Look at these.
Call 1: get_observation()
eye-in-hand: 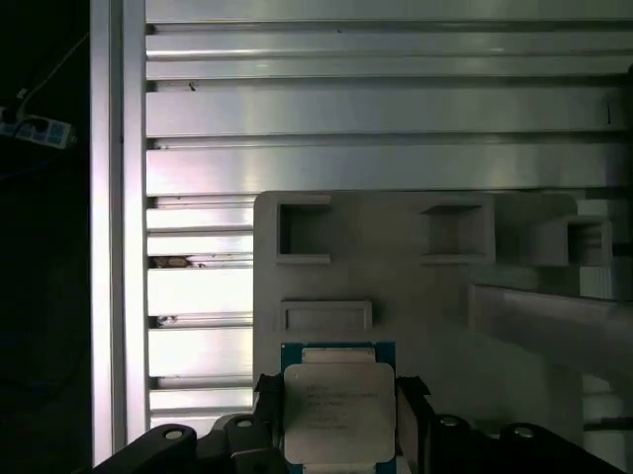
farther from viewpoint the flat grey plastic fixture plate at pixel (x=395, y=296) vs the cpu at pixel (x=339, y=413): The flat grey plastic fixture plate
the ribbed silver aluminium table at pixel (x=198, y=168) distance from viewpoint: 26.2 cm
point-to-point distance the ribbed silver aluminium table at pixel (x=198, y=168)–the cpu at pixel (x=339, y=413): 18.6 cm
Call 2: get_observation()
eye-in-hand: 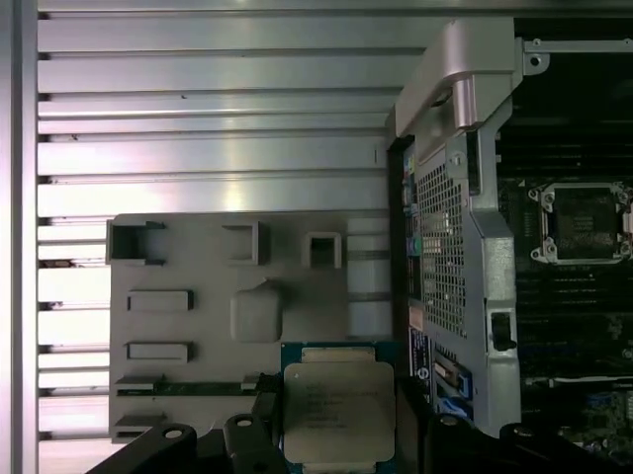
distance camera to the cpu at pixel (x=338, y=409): 14.4 cm
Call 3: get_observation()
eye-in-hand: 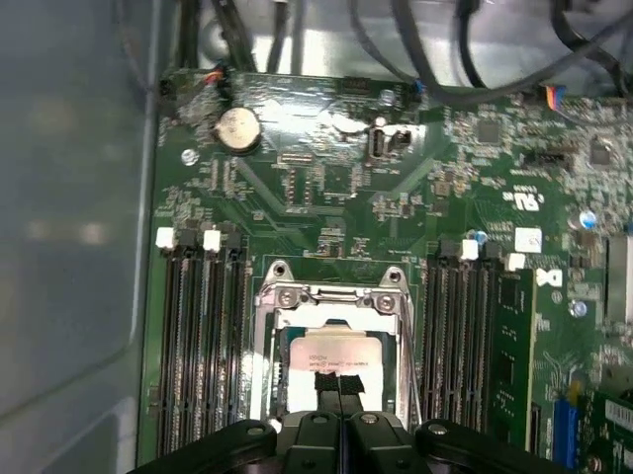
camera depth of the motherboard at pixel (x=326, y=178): 19.2 cm
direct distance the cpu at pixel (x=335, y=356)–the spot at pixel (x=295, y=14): 17.9 cm
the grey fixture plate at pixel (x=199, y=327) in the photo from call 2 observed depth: 35.9 cm
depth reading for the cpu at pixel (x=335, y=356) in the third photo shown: 18.2 cm
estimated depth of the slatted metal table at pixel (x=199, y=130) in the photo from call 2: 37.3 cm
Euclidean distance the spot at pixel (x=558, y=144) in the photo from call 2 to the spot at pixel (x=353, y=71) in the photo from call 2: 20.4 cm
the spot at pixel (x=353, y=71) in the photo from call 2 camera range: 37.7 cm
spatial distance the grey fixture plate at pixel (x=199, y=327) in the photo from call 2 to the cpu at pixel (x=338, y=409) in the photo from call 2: 24.5 cm
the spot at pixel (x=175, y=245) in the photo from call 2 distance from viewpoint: 36.1 cm
